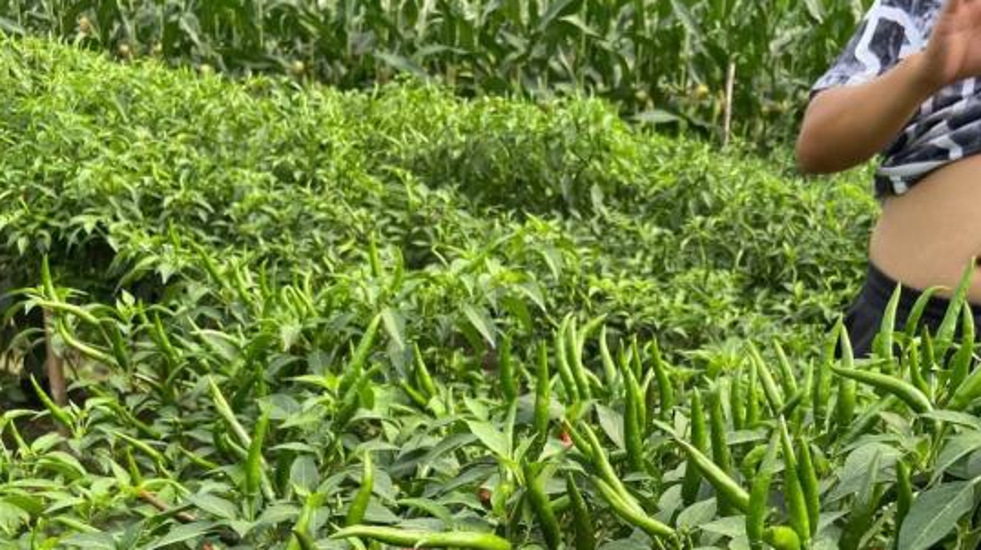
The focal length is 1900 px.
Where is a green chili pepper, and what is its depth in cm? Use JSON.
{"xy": [427, 538], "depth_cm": 121.1}
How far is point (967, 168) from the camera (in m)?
1.802
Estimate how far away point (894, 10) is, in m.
1.843
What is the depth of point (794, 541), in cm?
117.0
